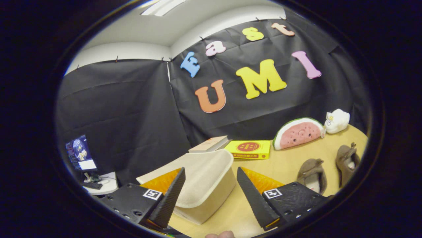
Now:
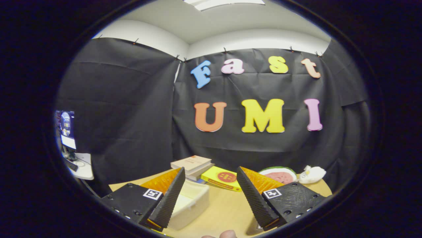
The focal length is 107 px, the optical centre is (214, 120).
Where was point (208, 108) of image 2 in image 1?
[207, 90]
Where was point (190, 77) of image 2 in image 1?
[181, 71]
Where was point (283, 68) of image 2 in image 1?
[259, 35]
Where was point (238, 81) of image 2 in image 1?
[224, 58]
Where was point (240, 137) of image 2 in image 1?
[248, 104]
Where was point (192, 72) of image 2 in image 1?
[181, 66]
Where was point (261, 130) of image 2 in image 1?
[264, 91]
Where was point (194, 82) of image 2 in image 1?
[187, 74]
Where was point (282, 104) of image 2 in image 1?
[272, 63]
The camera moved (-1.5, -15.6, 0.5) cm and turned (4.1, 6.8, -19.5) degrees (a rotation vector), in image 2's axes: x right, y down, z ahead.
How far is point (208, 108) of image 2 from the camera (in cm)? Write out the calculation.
Same point in image 1: (207, 90)
Lens distortion: too large to triangulate
Estimated depth ≈ 105.0 cm
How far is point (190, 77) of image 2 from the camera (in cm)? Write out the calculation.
Same point in image 1: (181, 71)
Lens distortion: too large to triangulate
Estimated depth ≈ 120.2 cm
